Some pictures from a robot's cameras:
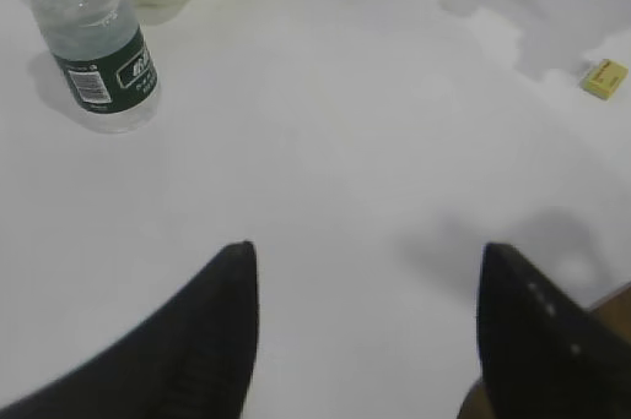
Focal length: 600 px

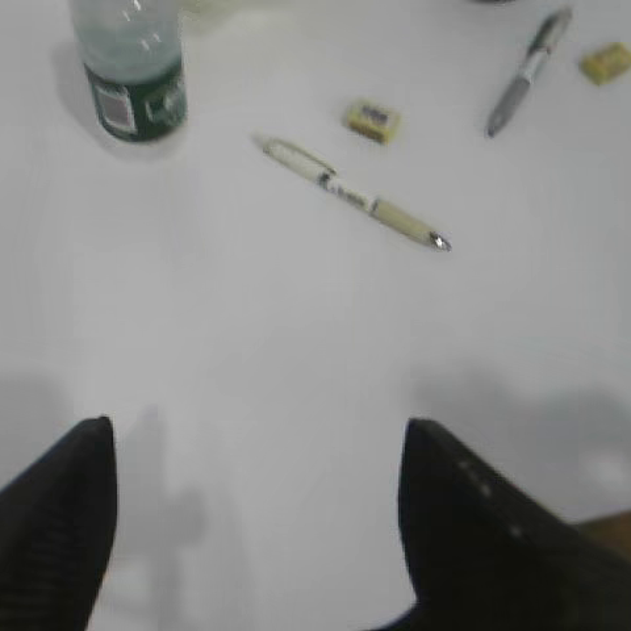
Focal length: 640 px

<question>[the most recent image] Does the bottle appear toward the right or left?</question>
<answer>left</answer>
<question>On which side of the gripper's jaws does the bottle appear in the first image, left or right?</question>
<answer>left</answer>
